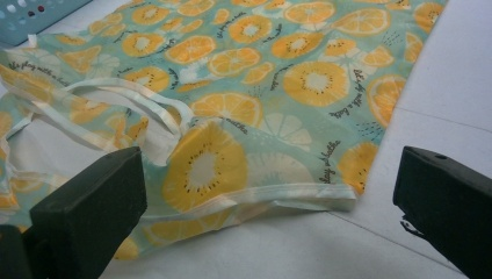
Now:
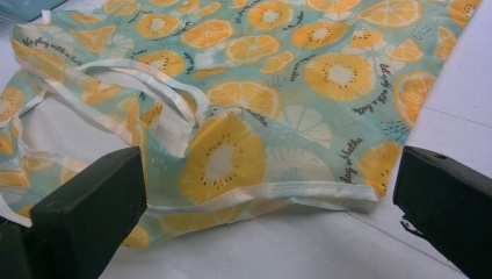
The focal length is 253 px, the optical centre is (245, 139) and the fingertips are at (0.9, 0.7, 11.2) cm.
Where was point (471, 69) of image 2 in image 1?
[438, 70]
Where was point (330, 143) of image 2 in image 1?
[310, 147]
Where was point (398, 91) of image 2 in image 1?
[372, 94]
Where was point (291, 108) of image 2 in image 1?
[272, 116]
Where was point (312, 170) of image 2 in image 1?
[292, 173]
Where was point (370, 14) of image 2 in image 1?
[343, 24]
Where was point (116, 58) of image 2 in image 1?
[102, 77]
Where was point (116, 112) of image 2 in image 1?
[104, 129]
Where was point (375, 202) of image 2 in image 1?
[354, 200]
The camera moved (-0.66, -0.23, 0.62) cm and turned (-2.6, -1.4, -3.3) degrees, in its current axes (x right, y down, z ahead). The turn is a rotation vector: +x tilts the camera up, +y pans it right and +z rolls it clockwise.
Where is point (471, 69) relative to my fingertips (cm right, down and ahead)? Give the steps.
In image 1: (438, 70)
Lens distortion: small
Without the rotation = (438, 70) rotated by (2.6, 1.4, 3.3) degrees = (455, 68)
Parallax in x = 455 - 471 = -16 px
Pixels from centre = 455 - 245 = 210 px
Depth = (focal length * move right - pixels from centre * move ahead) / parallax = (253 * (-0.66) - 210 * 0.62) / (-16) = (-166.98 - 130.2) / (-16) = -297.18 / (-16) = 18.6 cm
Right of the camera ~ 16.8 cm
Down from the camera ~ -5.2 cm
Offset = (right, down, depth) - fingertips = (16.8, -5.2, 18.6) - (0.9, 0.7, 11.2) = (15.9, -5.9, 7.4) cm
Is that point where the fingertips would close? no
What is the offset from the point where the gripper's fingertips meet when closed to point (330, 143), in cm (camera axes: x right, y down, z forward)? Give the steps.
In image 1: (310, 147)
Lens distortion: small
Without the rotation = (310, 147) rotated by (2.6, 1.4, 3.3) degrees = (316, 139)
Parallax in x = 316 - 330 = -14 px
Pixels from centre = 316 - 245 = 71 px
Depth = (focal length * move right - pixels from centre * move ahead) / parallax = (253 * (-0.66) - 71 * 0.62) / (-14) = (-166.98 - 44.02) / (-14) = -211 / (-14) = 15.1 cm
Right of the camera = (x - centre x) * depth / focal length = (330 - 245) * 15.1 / 253 = 5.1 cm
Down from the camera = (y - centre y) * depth / focal length = (143 - 139) * 15.1 / 253 = 0.2 cm
Offset = (right, down, depth) - fingertips = (5.1, 0.2, 15.1) - (0.9, 0.7, 11.2) = (4.2, -0.5, 3.9) cm
Is that point where the fingertips would close? no
